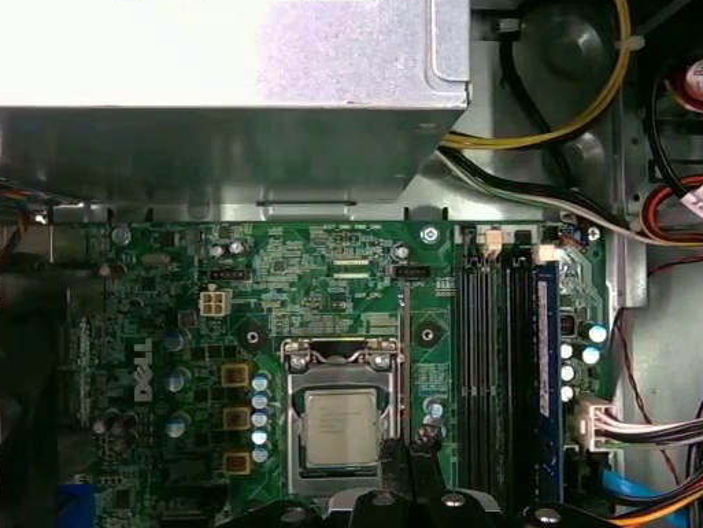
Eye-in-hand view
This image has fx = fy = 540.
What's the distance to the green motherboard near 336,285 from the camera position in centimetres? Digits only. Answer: 23.6
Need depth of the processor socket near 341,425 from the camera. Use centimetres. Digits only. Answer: 23.0
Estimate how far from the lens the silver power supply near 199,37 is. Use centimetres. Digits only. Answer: 9.4
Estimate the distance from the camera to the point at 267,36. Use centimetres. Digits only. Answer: 9.4
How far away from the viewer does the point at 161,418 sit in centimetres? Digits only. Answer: 23.6
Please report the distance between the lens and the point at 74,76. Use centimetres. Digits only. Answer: 9.4
